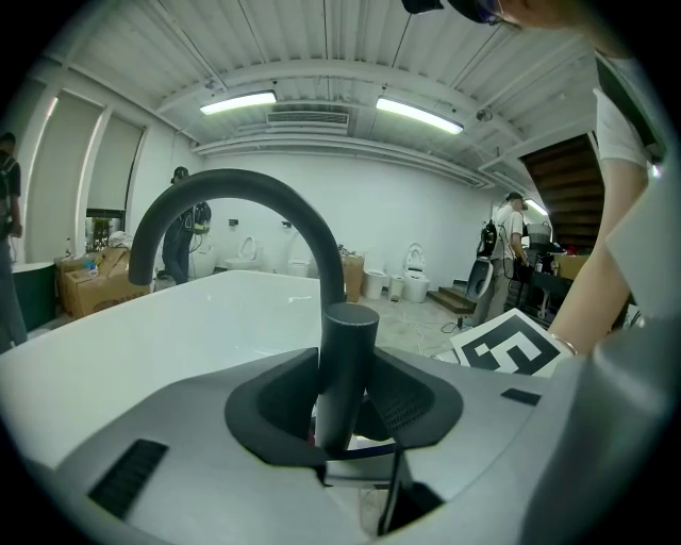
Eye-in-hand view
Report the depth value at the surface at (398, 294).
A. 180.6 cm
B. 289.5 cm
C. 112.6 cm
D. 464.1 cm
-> B.
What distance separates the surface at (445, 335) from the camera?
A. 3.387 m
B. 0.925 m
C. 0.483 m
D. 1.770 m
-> D.
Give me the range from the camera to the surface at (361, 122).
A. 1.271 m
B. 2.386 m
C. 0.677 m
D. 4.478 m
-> B.
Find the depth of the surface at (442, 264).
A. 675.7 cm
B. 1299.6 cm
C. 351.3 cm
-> C.
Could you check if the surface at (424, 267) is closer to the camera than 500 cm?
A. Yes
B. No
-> A.
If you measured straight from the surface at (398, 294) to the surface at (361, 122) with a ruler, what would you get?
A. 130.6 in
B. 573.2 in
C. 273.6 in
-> A.
